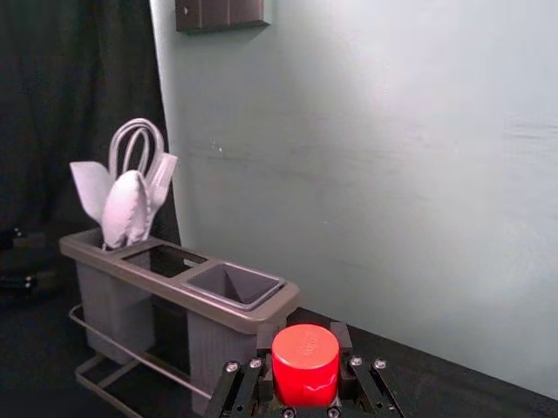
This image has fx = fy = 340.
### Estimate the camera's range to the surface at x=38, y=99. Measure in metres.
about 0.768 metres

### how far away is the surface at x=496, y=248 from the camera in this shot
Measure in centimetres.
about 63.4 centimetres

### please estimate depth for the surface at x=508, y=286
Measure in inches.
about 25.1 inches

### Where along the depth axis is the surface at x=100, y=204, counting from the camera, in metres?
about 0.340 metres

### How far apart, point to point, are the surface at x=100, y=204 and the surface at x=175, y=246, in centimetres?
about 9.2 centimetres

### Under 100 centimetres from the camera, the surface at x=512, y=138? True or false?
true

